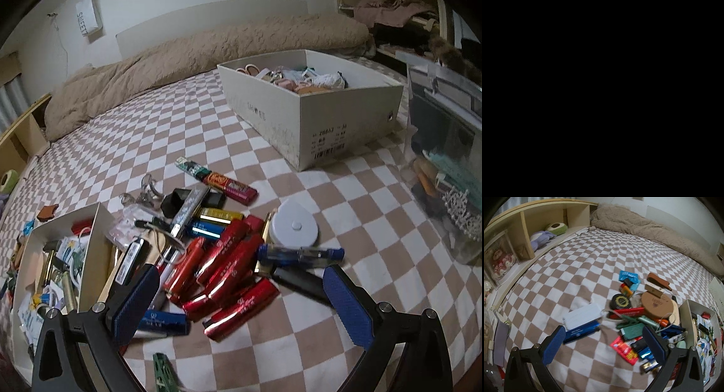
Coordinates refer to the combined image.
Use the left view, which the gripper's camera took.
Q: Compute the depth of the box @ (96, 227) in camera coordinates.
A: around 200 millimetres
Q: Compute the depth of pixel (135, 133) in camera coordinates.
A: around 435 millimetres
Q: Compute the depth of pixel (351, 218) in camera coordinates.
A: around 198 millimetres
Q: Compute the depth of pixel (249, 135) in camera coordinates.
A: around 335 millimetres
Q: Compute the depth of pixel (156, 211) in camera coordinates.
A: around 252 millimetres
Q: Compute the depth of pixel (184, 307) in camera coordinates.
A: around 158 millimetres
